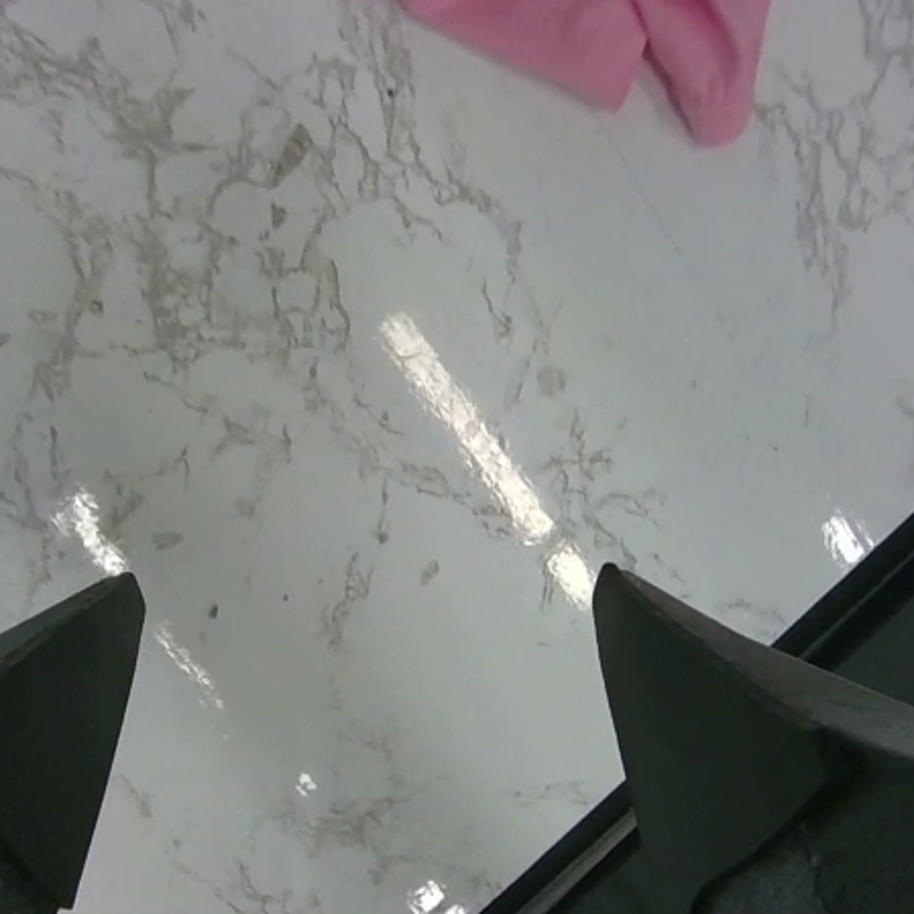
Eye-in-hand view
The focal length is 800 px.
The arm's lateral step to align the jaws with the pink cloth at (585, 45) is 8 cm right.
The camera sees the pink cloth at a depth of 30 cm.
